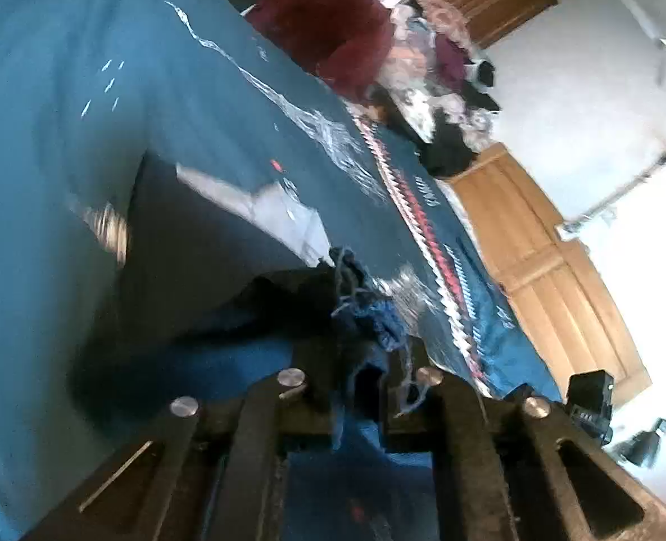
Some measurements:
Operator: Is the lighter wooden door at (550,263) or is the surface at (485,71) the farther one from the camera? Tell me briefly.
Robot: Probably the surface at (485,71).
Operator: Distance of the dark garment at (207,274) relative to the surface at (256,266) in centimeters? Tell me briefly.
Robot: Looks like 8.2cm.
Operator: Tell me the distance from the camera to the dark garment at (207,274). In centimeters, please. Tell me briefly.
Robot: Looks like 37.4cm.
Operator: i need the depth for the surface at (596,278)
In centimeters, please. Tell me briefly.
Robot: Approximately 114.0cm.
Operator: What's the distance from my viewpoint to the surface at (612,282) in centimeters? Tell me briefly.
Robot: 111.5cm.
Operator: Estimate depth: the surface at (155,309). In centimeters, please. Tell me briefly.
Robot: Looks like 29.9cm.
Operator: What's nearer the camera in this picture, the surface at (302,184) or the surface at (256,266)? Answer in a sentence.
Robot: The surface at (256,266) is nearer the lens.
